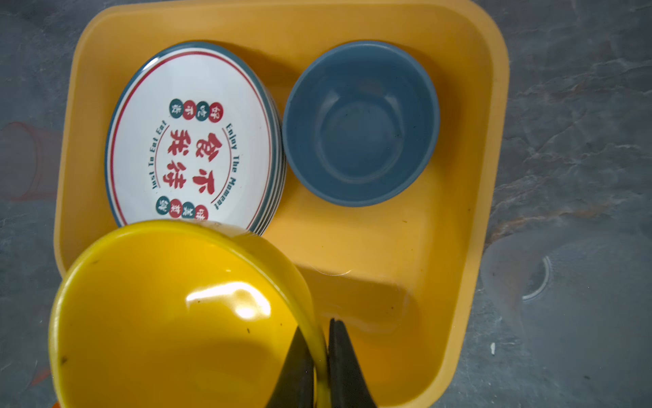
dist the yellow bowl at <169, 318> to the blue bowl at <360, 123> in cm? 18.2
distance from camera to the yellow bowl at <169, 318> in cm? 11.8
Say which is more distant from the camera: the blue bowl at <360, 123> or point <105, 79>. point <105, 79>
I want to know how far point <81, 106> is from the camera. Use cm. 21.9
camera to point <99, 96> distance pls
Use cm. 22.8
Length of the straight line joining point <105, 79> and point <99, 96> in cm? 1.6
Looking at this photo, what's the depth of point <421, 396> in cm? 13.5
